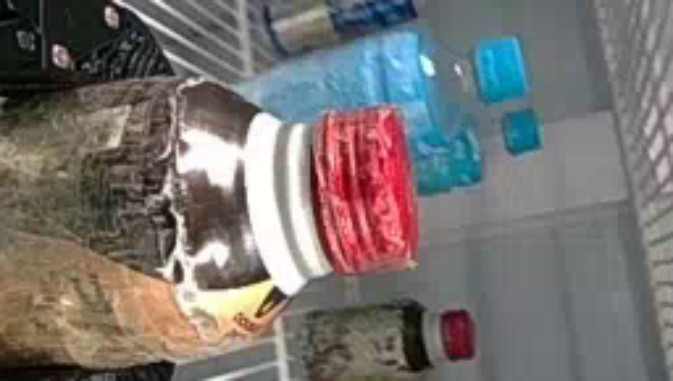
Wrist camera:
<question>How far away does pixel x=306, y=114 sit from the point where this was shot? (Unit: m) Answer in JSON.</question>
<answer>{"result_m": 0.298}</answer>
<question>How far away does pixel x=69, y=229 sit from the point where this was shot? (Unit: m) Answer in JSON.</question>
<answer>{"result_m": 0.122}</answer>
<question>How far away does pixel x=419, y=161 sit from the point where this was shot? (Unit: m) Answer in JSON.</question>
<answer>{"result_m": 0.401}</answer>
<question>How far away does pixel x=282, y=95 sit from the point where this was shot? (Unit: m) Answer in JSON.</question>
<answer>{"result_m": 0.303}</answer>
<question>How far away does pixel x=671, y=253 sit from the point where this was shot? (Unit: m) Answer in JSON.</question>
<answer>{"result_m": 0.461}</answer>
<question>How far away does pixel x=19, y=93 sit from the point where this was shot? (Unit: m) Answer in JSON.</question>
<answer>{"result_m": 0.144}</answer>
